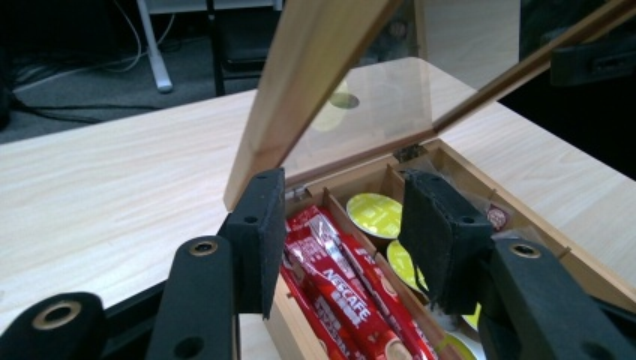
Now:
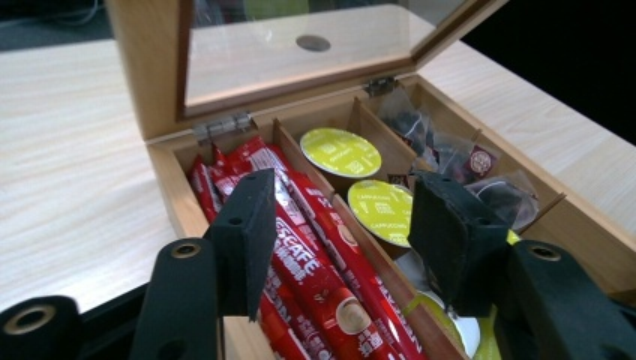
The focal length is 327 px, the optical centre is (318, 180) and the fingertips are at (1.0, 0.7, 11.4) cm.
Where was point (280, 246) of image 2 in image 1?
[339, 297]
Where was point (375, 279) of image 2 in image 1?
[412, 323]
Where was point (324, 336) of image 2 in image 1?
out of view
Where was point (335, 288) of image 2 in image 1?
[383, 331]
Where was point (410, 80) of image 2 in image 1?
[432, 144]
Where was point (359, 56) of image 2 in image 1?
[390, 131]
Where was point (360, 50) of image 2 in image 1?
[391, 125]
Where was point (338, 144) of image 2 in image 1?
[376, 209]
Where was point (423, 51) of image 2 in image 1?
[446, 123]
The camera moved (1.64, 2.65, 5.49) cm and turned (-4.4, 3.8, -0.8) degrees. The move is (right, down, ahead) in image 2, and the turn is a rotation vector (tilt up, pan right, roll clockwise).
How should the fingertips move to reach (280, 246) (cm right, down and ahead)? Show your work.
Same point in image 1: (339, 297)
Lens distortion: small
With the camera's turn undone = (339, 297) rotated by (4.4, -3.8, 0.8) degrees = (316, 269)
Parallax in x = 316 − 280 = 36 px
Pixels from centre = 316 − 318 = -2 px
Depth = (focal length × move right − pixels from centre × move ahead) / parallax = (327 × 1.64 − (-2) × 5.49) / 36 = (536.28 − (-10.98)) / 36 = 547.26 / 36 = 15.2 cm
Right of the camera = (x − centre x) × depth / focal length = (280 − 318) × 15.2 / 327 = -1.8 cm
Down from the camera = (y − centre y) × depth / focal length = (246 − 180) × 15.2 / 327 = 3.1 cm
Offset = (right, down, depth) − fingertips = (-1.8, 3.1, 15.2) − (1.0, 0.7, 11.4) = (-2.8, 2.4, 3.8) cm
Between the fingers? no
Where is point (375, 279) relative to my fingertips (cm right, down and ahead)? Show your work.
Same point in image 1: (412, 323)
Lens distortion: small, but the parallax is too slight for a reliable depth
Estimated depth ≈ 16.0 cm
Right of the camera = (x − centre x) × depth / focal length = (375 − 318) × 16.0 / 327 = 2.8 cm
Down from the camera = (y − centre y) × depth / focal length = (279 − 180) × 16.0 / 327 = 4.8 cm
Offset = (right, down, depth) − fingertips = (2.8, 4.8, 16.0) − (1.0, 0.7, 11.4) = (1.8, 4.1, 4.6) cm
Between the fingers? no
